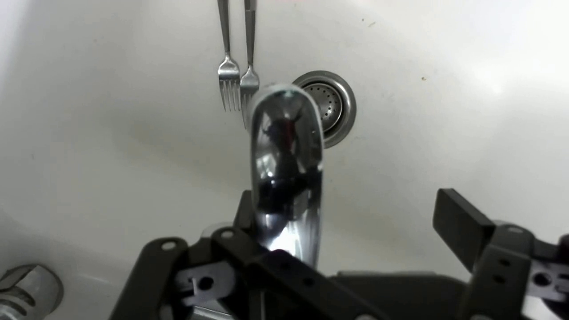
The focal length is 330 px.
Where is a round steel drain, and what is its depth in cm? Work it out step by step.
Pixel: (329, 89)
Edge pixels: (314, 71), (346, 134)
Size in the image = √((346 - 314)² + (134 - 71)²) = 71 px
Physical size ≈ 10.6 cm
Distance from the camera = focal length × physical size / size in the image = 330 × 10.6 / 71 = 49.3 cm
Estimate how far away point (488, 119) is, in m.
0.514
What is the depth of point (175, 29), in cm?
40.7
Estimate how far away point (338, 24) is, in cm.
44.9
